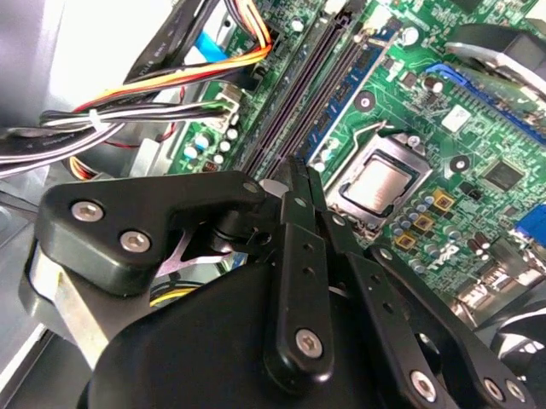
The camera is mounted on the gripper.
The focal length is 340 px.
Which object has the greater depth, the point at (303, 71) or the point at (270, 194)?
The point at (303, 71)
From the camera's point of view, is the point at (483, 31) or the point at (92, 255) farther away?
The point at (483, 31)
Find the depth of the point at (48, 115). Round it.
6 in
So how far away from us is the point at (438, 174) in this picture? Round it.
8 in
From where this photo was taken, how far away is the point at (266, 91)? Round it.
7 in
